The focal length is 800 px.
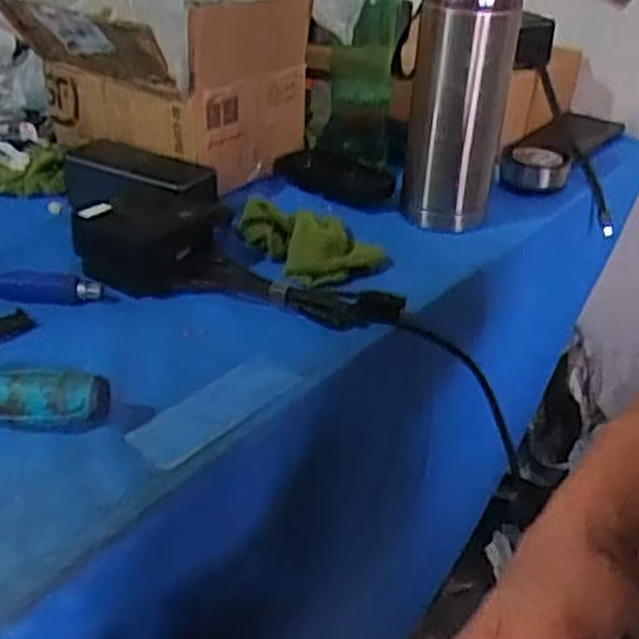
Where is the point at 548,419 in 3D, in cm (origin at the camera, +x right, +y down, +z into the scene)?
(29.3, 12.8, 101.4)

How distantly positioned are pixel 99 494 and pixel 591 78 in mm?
790

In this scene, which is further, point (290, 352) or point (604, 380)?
point (604, 380)

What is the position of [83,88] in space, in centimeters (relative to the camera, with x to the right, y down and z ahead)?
(-21.2, -20.7, 73.3)

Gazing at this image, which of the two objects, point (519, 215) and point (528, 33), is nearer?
point (519, 215)

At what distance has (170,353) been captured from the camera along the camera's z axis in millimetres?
529

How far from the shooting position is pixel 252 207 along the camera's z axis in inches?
25.50

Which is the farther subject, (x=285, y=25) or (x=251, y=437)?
(x=285, y=25)

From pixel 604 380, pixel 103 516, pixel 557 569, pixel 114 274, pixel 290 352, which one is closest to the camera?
pixel 557 569

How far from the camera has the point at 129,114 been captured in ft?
2.341

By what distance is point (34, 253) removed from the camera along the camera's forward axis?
61.6cm

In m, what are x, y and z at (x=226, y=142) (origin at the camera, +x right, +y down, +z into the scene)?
(-0.082, -0.156, 0.713)

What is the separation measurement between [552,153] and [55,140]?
488 millimetres

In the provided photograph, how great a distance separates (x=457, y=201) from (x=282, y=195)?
162mm

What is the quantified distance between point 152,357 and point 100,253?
0.356ft

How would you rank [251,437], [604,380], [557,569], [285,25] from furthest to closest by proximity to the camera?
[604,380] > [285,25] > [251,437] > [557,569]

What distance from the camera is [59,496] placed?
40.8 centimetres

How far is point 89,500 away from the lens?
40.6 centimetres

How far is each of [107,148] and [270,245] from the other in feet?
0.588

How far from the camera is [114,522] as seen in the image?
0.398m

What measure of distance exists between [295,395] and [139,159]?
0.923 feet

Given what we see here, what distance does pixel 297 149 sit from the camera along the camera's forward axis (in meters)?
0.805

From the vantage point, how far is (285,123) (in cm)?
78.0
